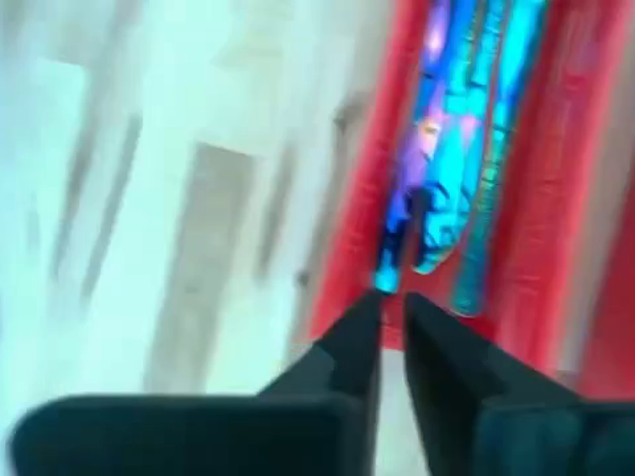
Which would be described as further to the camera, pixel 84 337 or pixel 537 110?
pixel 84 337

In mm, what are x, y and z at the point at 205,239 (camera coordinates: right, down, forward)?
(-75, 1, 301)

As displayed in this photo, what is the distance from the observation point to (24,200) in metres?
0.325

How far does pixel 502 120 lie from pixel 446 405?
9.10 inches

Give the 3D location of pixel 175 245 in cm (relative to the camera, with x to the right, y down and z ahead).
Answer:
(-9.7, 0.5, 30.5)

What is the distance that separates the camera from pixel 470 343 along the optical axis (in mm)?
74

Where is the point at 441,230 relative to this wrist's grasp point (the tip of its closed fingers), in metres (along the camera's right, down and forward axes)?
(0.058, -0.023, 0.155)

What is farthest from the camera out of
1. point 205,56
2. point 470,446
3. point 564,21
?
point 205,56

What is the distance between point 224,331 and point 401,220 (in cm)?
14.3

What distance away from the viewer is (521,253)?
214 mm

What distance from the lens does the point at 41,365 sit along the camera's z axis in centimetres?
32.9

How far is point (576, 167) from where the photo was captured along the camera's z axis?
0.166m

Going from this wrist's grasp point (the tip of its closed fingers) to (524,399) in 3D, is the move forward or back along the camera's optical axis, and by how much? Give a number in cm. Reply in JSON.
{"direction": "back", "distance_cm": 5.2}

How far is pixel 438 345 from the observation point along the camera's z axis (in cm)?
7.4

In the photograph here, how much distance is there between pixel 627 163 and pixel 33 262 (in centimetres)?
40.6

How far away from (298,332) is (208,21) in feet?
0.712

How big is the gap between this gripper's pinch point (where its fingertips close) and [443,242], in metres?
0.168

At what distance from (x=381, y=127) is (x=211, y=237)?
16.0cm

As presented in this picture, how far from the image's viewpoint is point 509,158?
255 millimetres

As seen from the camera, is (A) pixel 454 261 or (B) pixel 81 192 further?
(B) pixel 81 192

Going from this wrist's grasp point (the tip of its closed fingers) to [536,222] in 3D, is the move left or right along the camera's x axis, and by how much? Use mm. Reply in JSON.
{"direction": "right", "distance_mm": 87}

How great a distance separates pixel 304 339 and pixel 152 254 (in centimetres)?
12.1

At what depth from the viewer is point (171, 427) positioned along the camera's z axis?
1.40 inches

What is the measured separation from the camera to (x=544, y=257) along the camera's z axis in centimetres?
18.4

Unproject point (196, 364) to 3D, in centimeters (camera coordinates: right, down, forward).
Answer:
(-8.3, 8.8, 30.6)

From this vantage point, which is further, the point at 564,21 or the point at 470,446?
the point at 564,21

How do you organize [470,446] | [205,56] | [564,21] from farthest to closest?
[205,56]
[564,21]
[470,446]
